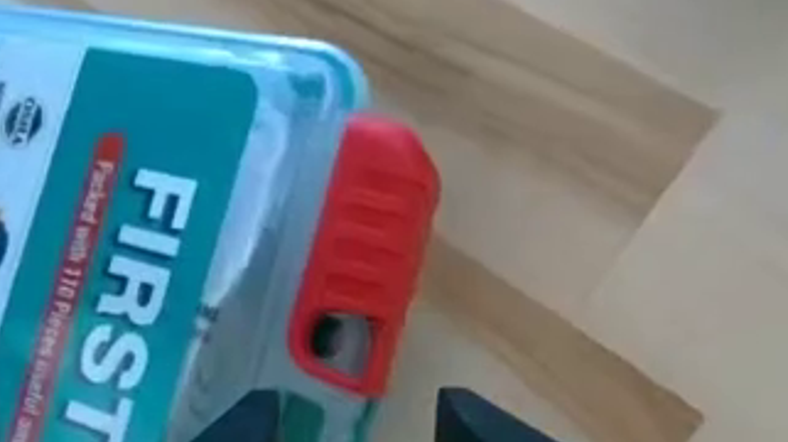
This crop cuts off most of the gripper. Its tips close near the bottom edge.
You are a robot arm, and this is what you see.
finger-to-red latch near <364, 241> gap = 2.6cm
